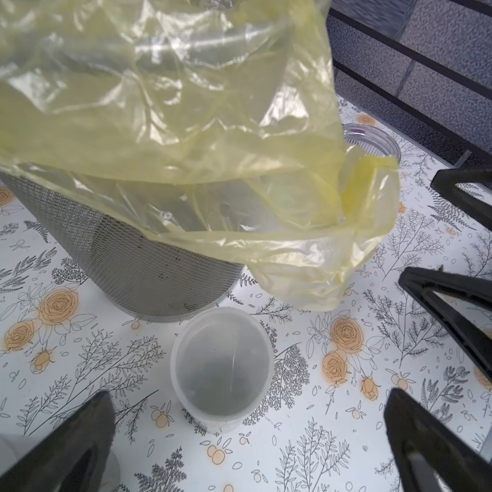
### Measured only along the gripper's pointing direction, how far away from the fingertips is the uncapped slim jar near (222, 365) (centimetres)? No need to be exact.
6 cm in the pointing direction.

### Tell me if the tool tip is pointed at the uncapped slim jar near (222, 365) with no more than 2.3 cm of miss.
no

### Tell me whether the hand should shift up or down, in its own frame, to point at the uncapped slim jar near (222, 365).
It's down in the gripper's frame.

